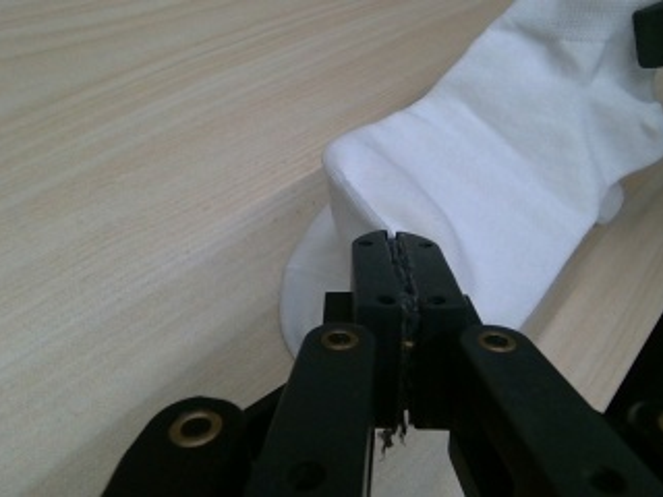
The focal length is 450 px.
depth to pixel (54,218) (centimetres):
15.5
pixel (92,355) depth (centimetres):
13.6
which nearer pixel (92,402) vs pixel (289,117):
pixel (92,402)
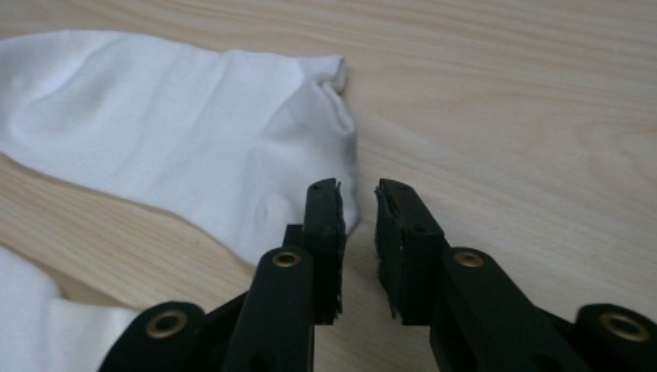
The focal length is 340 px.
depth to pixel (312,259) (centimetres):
6.9
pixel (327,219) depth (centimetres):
7.8
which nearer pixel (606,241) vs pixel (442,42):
pixel (606,241)
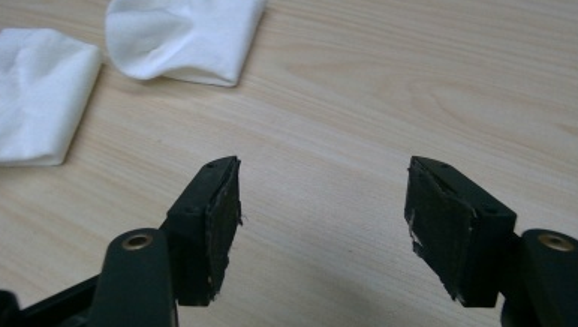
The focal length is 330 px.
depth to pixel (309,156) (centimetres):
17.0
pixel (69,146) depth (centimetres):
18.1
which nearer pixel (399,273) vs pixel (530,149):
pixel (399,273)
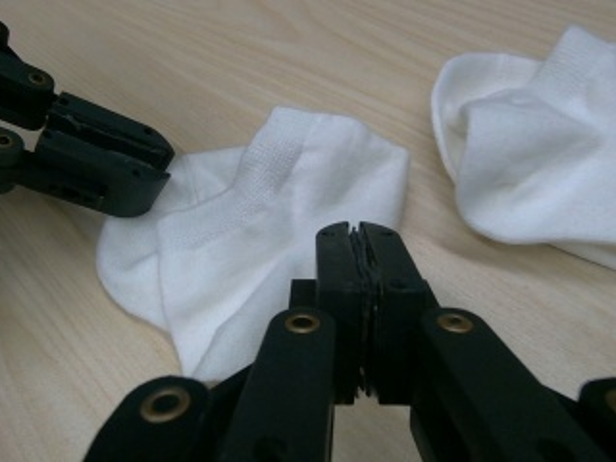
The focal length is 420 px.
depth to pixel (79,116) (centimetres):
14.0
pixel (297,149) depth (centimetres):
13.3
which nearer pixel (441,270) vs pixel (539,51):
pixel (441,270)
